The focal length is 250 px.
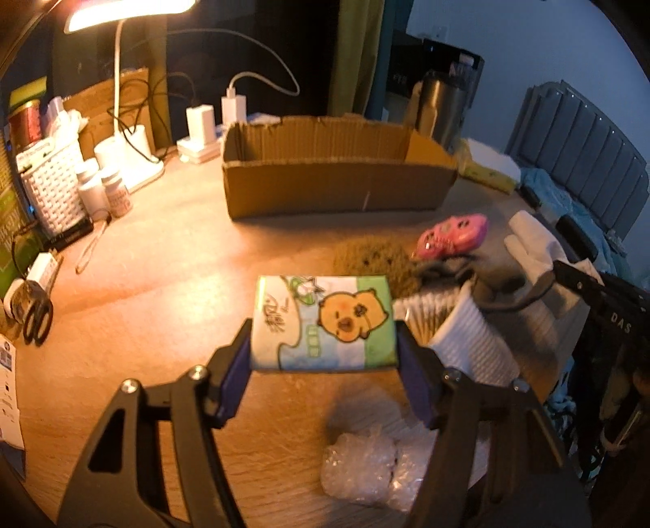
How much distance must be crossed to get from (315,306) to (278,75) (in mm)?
916

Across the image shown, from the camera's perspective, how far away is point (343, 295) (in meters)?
0.111

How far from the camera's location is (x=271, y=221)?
252 mm

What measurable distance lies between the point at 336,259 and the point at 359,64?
926mm

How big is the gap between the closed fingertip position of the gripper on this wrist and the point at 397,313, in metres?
0.064

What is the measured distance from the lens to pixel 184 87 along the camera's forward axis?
17.12 inches

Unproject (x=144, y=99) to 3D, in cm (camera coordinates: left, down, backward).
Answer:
(29.2, -26.6, -25.9)

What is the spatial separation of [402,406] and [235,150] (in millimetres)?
326

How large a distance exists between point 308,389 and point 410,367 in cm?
8.7

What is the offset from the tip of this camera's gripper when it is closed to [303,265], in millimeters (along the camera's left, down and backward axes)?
(17, -32, -88)

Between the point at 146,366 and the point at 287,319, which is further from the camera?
the point at 146,366

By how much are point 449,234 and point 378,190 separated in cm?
8.9

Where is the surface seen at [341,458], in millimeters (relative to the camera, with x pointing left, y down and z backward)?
(-9, 97, -95)

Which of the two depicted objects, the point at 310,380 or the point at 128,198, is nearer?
the point at 310,380

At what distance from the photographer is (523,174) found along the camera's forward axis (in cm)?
120.2

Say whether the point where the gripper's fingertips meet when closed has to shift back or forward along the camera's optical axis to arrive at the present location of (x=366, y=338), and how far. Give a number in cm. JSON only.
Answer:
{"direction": "back", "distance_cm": 3.0}

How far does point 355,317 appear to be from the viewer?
0.106m

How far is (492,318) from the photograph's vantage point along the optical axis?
0.635ft

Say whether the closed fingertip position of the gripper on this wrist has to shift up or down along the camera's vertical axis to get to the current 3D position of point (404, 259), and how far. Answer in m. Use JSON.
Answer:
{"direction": "up", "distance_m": 0.037}

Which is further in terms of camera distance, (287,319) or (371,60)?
(371,60)

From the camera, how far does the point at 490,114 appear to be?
1.387 meters

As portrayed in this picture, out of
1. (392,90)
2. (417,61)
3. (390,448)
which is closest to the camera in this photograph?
(390,448)

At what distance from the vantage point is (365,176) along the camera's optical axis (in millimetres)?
230

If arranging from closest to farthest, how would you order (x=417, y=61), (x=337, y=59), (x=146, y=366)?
(x=146, y=366) → (x=337, y=59) → (x=417, y=61)

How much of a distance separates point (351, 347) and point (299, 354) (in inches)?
0.85

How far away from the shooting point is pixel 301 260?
0.222 meters

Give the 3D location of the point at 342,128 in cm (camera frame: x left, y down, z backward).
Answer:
(-2.6, -18.3, -30.6)
